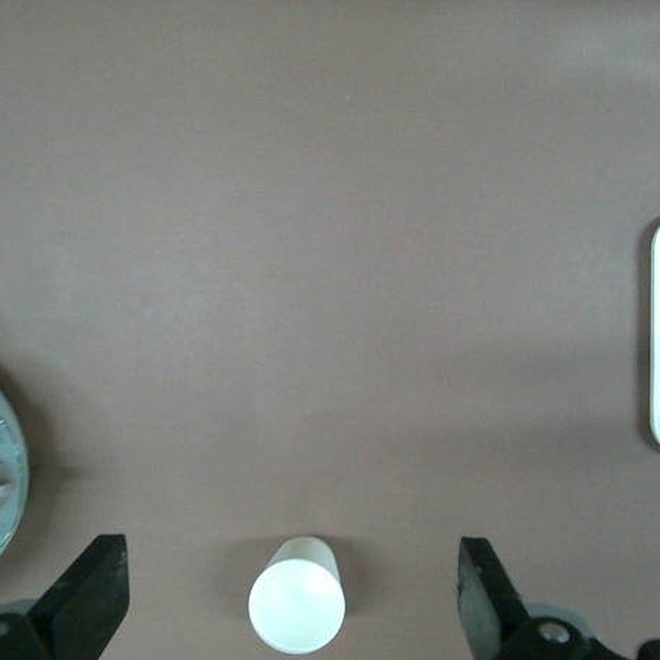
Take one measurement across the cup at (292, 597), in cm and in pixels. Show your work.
True span ≈ 7.7 cm
Opposite edges: (248, 608), (341, 585)
Span in pixels = √((341 - 248)² + (608 - 585)²) = 96 px
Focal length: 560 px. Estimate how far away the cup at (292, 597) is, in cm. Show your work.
Distance = focal length × true span / span in pixels = 560 × 7.7 / 96 = 44.9 cm
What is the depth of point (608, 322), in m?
0.511
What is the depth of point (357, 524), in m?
0.528
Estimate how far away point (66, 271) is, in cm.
52.7
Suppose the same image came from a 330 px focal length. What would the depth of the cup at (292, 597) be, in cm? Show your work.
Distance = focal length × true span / span in pixels = 330 × 7.7 / 96 = 26.5 cm
